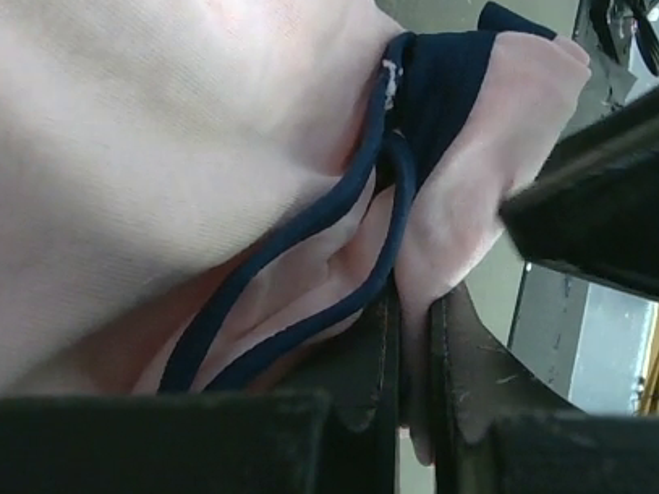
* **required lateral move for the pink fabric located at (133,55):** Left
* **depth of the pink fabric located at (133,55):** 0.072 metres
